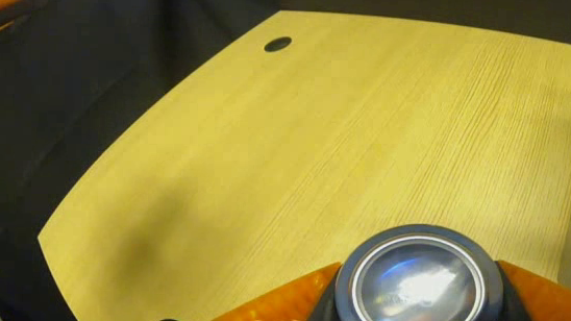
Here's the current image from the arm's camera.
**Question:** What's the distance to the light wooden desktop at (394, 119) from the camera position (centimeters)? (Use "absent" if it's out of view.)
**Answer:** 38.9

